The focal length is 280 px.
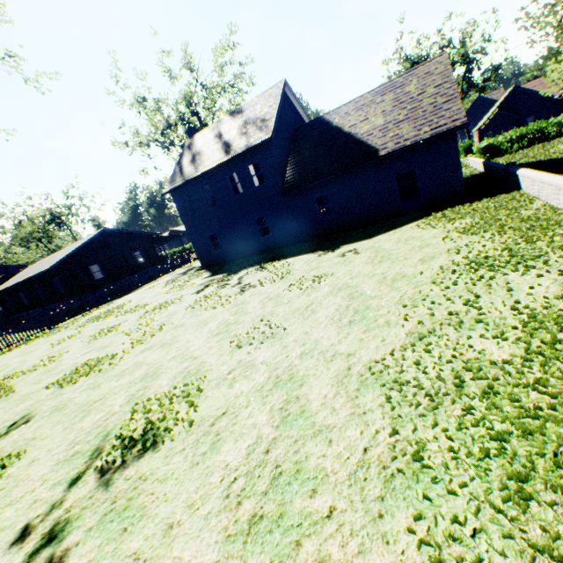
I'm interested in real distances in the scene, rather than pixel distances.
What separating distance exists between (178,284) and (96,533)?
17862mm

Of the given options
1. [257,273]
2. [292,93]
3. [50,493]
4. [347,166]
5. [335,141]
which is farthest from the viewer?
[292,93]

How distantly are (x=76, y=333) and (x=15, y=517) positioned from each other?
13896mm

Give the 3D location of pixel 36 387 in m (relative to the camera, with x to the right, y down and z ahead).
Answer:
(-7.96, 3.44, 9.15)

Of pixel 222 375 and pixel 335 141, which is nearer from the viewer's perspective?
pixel 222 375

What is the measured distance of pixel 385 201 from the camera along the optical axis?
54.3 feet

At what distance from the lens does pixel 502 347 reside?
3846 mm

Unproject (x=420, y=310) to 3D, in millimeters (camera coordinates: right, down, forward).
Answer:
(2718, 575, 5488)

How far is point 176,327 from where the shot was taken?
10148 mm

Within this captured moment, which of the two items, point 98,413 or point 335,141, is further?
point 335,141

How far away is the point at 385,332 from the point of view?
518 cm

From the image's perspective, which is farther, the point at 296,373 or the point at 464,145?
the point at 464,145

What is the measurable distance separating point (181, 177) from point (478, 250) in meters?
22.1

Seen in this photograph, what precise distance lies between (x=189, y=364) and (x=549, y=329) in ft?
22.0

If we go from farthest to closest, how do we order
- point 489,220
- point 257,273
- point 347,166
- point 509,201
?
point 347,166 > point 257,273 > point 509,201 > point 489,220

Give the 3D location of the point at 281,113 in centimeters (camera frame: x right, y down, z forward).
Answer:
(3, -1240, 2083)

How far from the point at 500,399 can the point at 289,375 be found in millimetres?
2943

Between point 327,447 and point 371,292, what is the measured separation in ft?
14.9

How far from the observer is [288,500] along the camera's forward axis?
288 cm

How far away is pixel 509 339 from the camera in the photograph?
3.95 m

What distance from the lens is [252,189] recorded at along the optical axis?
20156 millimetres

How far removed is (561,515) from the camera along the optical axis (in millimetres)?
2084

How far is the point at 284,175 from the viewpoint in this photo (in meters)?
19.6
